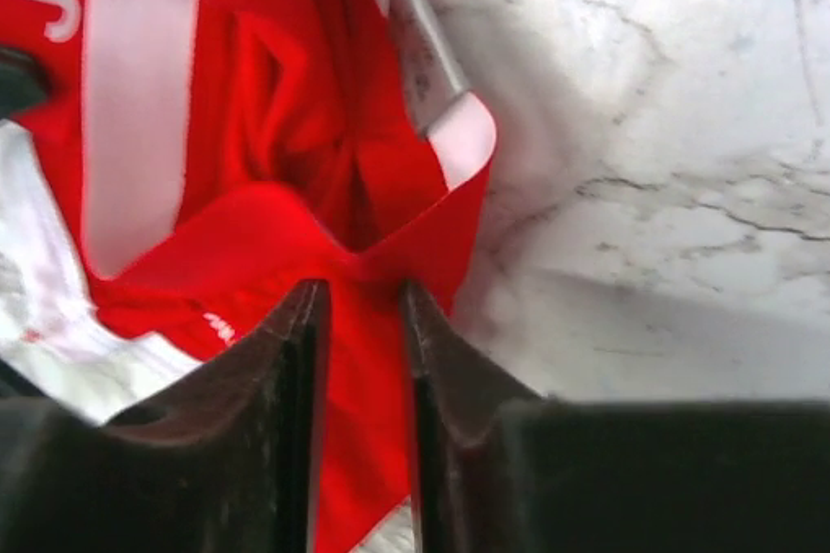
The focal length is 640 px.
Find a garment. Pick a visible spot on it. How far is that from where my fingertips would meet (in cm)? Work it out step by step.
Where the fingertips would meet: pixel (364, 296), depth ≈ 14.9 cm
Garment: pixel (230, 150), depth ≈ 17.7 cm
Forward = object depth − fingertip depth = 17.7 − 14.9 = 2.8 cm
Right of the fingertips ≈ -3.8 cm
Down from the fingertips ≈ -3.6 cm
Total distance = √(forward² + right² + down²) = √(2.8² + (-3.8)² + (-3.6)²) = 5.9 cm
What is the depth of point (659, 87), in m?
0.137
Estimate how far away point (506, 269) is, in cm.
17.0
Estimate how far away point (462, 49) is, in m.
0.164
